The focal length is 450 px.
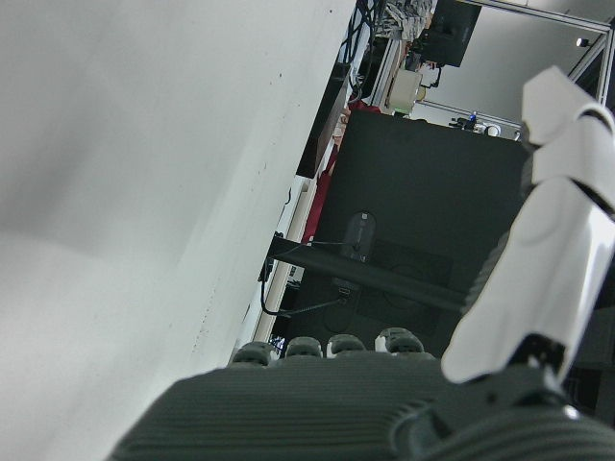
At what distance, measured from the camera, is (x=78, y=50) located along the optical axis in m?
0.16

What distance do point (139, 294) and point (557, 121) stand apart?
0.721ft

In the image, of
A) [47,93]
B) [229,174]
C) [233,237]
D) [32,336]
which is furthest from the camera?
[233,237]

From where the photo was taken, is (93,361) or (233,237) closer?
(93,361)

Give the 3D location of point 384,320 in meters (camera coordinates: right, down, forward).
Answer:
(0.116, 0.133, 0.681)

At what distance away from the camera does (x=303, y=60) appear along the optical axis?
439 mm

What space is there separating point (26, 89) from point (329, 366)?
128 millimetres

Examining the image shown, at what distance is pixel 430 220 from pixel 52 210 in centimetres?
59.4

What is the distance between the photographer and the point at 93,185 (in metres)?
0.19

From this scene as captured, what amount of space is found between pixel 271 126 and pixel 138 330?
21.6cm

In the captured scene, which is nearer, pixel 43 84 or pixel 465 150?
pixel 43 84

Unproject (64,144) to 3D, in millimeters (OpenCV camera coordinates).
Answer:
(-90, -33, 164)

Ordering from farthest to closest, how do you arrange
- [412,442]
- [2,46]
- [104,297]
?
[104,297] → [2,46] → [412,442]

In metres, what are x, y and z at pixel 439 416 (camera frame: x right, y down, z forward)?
(0.024, 0.034, 0.083)

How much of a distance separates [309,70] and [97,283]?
0.34 meters

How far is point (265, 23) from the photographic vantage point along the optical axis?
318 mm

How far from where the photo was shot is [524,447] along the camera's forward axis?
7.0 cm

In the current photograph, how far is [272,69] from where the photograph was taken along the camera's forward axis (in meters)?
0.36

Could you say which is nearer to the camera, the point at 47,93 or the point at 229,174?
the point at 47,93

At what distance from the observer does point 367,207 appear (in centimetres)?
70.8

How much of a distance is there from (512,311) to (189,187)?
222 millimetres

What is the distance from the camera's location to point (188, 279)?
1.037 feet

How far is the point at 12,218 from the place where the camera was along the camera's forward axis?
5.95 inches
